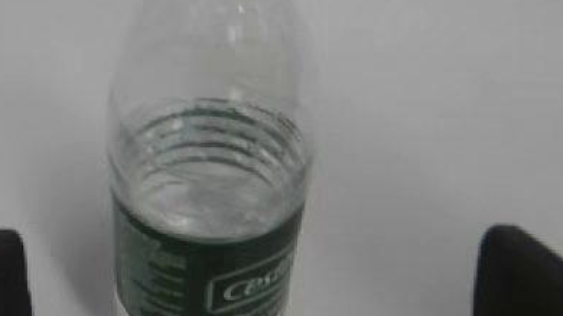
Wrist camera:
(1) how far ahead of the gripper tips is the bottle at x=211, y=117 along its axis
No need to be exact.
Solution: 7 cm.
